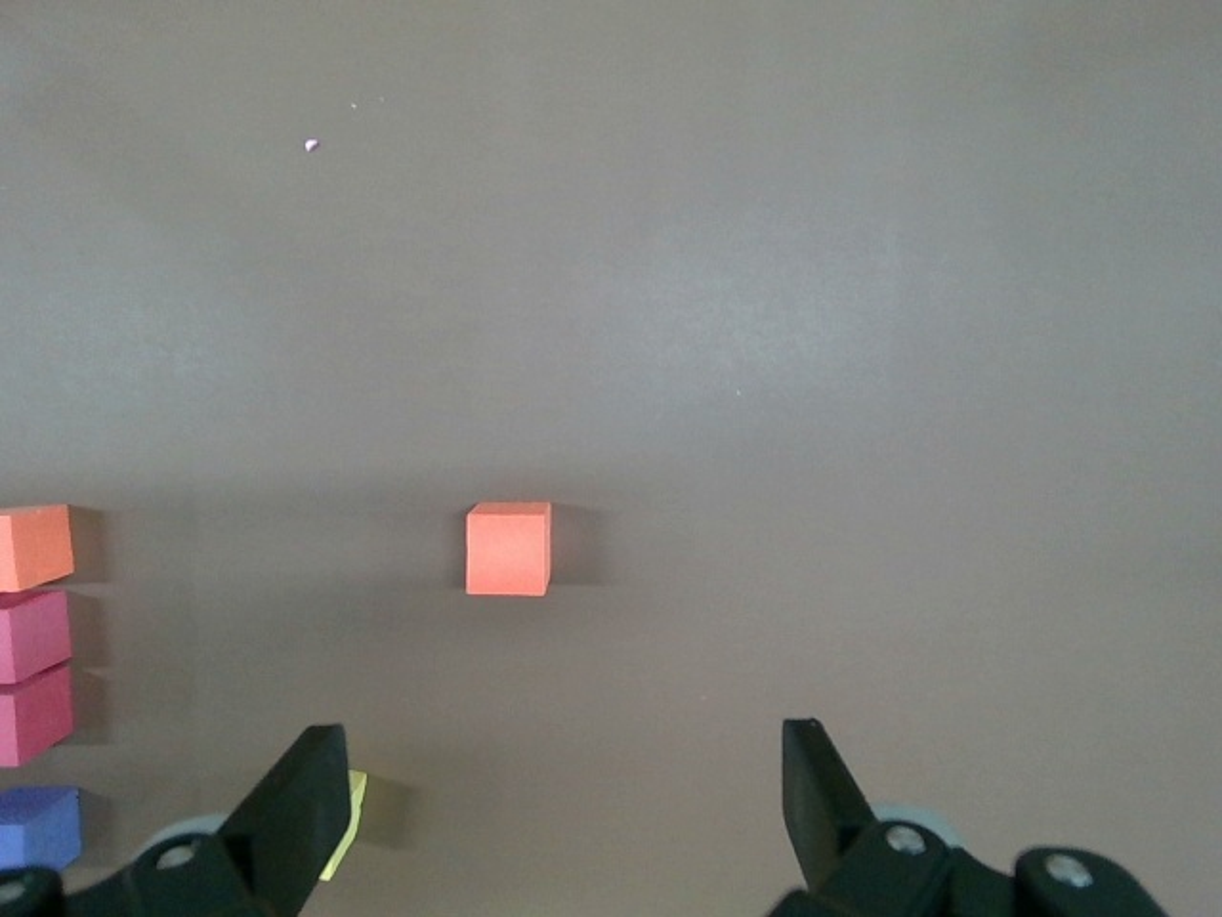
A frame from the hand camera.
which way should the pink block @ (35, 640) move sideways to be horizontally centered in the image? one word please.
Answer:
Right
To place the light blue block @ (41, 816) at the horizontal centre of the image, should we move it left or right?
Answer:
Right
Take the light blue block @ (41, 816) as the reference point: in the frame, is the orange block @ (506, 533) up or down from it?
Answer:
Up
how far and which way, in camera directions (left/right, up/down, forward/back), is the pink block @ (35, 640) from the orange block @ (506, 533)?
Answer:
38.7 cm left / 9.0 cm down / 3.6 cm forward
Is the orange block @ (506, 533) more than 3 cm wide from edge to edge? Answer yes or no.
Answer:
Yes
